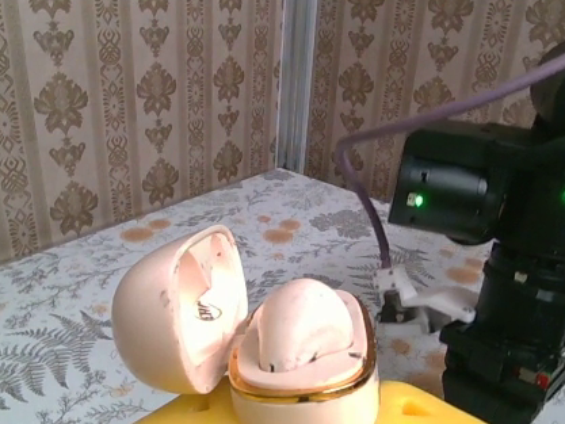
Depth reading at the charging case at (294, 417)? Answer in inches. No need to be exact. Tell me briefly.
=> Roughly 3 inches.
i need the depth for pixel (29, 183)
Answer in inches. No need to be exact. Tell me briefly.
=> About 25 inches.
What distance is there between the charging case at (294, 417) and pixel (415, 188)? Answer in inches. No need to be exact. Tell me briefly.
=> That's roughly 10 inches.
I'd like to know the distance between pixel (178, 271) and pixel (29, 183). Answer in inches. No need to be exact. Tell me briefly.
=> Close to 25 inches.
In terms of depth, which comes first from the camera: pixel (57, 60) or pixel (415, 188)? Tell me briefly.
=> Pixel (415, 188) is in front.
